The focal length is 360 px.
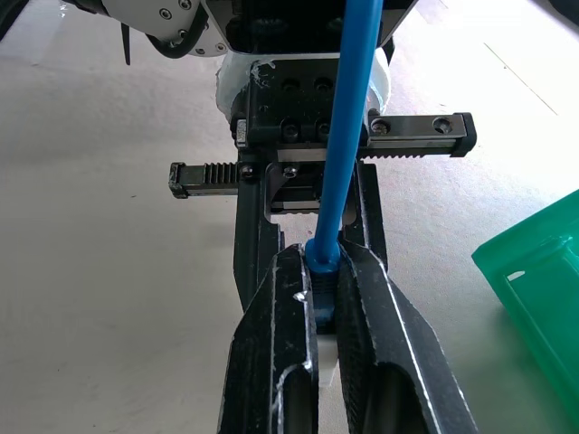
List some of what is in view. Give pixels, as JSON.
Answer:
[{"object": "blue cable", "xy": [348, 136]}]

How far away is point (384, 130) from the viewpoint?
0.122 m

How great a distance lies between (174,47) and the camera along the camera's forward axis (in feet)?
0.697

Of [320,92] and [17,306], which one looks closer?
[320,92]

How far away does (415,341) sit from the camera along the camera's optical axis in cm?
6.1

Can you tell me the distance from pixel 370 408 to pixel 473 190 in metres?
0.208

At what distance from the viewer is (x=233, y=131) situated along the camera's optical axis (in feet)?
0.390

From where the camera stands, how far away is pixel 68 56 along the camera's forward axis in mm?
296

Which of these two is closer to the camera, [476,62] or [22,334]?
[22,334]

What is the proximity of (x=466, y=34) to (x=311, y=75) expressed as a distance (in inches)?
12.89

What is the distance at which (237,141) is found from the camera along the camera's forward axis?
0.375ft

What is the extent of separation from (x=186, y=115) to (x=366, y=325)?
0.778 feet

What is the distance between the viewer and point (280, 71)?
11.3 centimetres

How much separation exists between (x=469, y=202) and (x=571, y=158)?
0.098 metres

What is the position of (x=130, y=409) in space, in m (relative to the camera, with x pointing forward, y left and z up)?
(0.146, 0.063, -0.079)

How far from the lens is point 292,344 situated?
60 mm

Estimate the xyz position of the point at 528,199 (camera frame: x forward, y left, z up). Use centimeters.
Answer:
(22.9, -15.8, 1.2)

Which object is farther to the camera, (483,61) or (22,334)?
(483,61)
